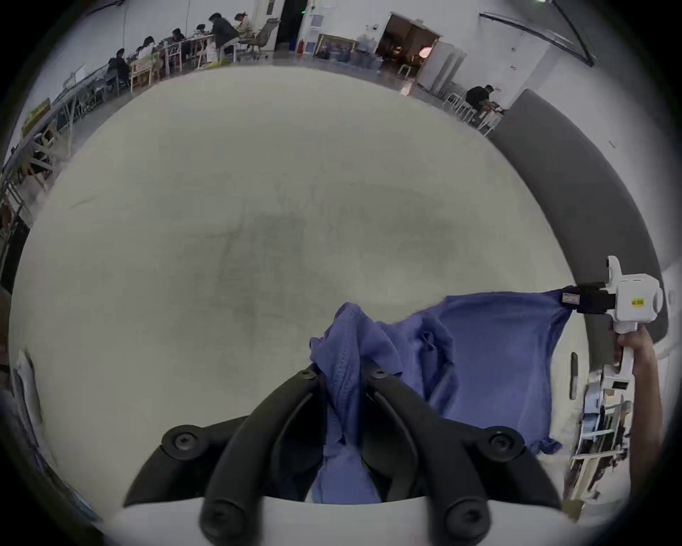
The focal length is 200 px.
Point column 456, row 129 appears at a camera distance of 69.6 cm.
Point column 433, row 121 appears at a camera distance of 61.9 cm.
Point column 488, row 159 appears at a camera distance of 64.6 cm.
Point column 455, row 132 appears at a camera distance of 65.8 cm.
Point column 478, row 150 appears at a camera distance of 64.7 cm.
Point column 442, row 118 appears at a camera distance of 71.3 cm.
